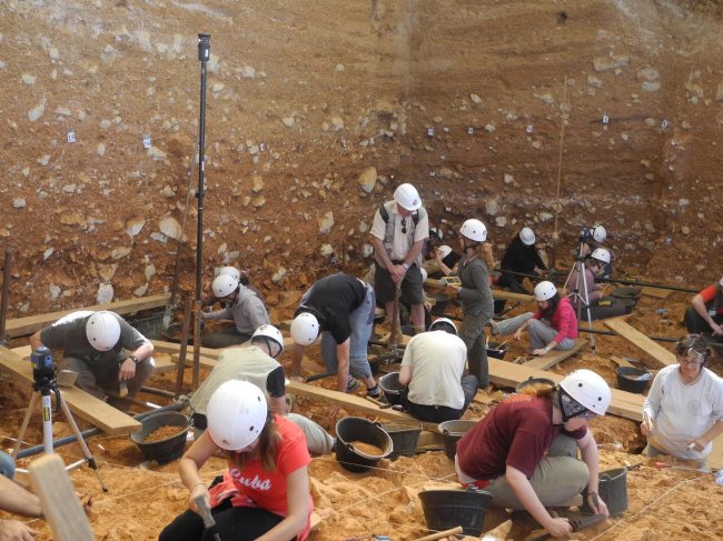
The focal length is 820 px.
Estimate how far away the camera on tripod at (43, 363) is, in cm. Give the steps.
Endpoints: (40, 346), (45, 383)
Actual span ≈ 22.0 cm
Span in pixels = √((45 - 40)² + (383 - 346)²) = 37 px
Depth = focal length · actual span / span in pixels = 820 · 22.0 / 37 = 487.6 cm
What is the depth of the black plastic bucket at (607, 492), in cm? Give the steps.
Endpoints: (611, 469), (611, 516)
Actual span ≈ 29.2 cm
Span in pixels = 516 - 469 = 47 px
Depth = focal length · actual span / span in pixels = 820 · 29.2 / 47 = 509.4 cm
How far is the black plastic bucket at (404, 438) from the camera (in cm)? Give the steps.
Endpoints: (384, 429), (422, 429)
Actual span ≈ 29.6 cm
Span in pixels = 422 - 384 = 38 px
Depth = focal length · actual span / span in pixels = 820 · 29.6 / 38 = 638.7 cm
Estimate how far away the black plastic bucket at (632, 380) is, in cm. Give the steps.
Endpoints: (616, 378), (652, 378)
Actual span ≈ 37.0 cm
Span in pixels = 652 - 616 = 36 px
Depth = focal length · actual span / span in pixels = 820 · 37.0 / 36 = 842.8 cm
